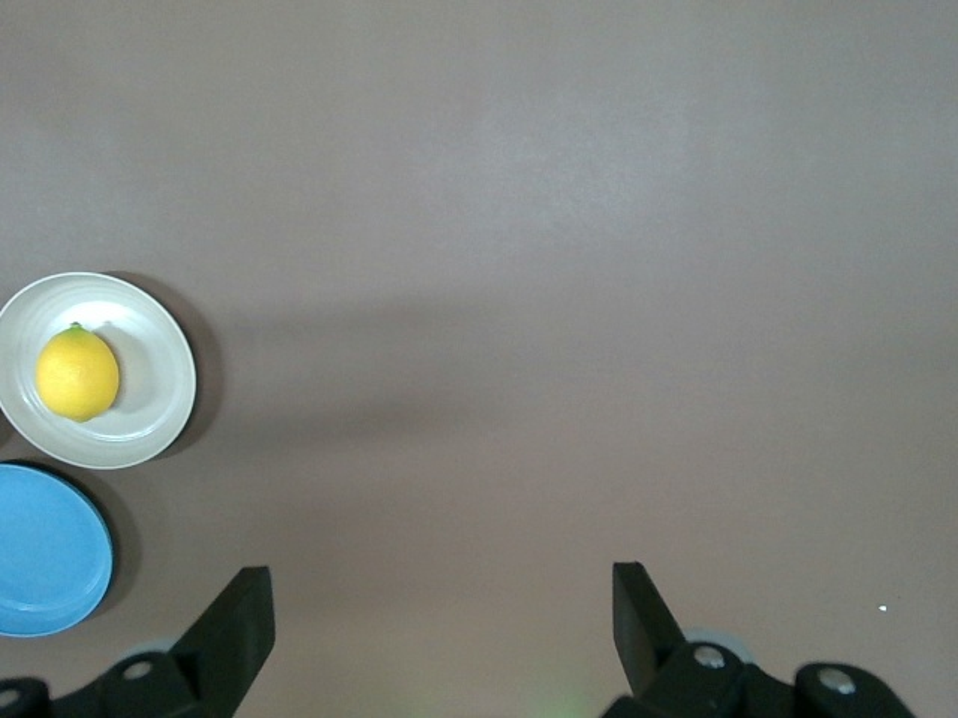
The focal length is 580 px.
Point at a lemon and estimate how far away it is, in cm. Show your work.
Position in the image: (77, 373)
Edge pixels: (54, 411), (101, 340)
Size in pixels = sqrt((101 - 54)**2 + (411 - 340)**2) = 85 px
Real size ~ 7.5 cm
Depth = focal length * real size / size in pixels = 580 * 7.5 / 85 = 51.2 cm
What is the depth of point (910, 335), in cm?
58.9
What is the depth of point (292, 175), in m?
0.55
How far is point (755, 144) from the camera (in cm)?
54.7
